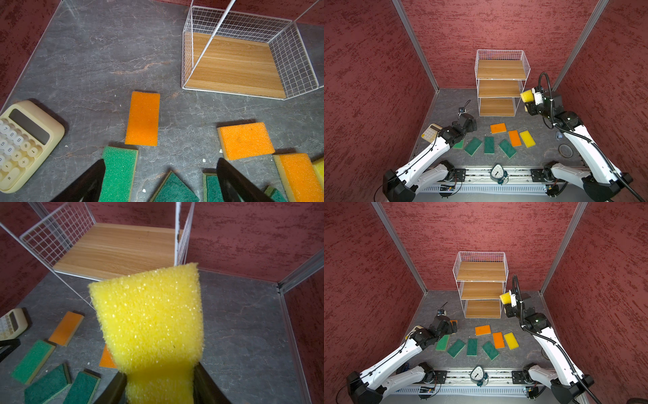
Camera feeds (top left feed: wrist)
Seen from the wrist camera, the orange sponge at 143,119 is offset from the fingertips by 3.9 cm to the left.
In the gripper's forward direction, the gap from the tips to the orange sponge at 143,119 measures 15.6 cm.
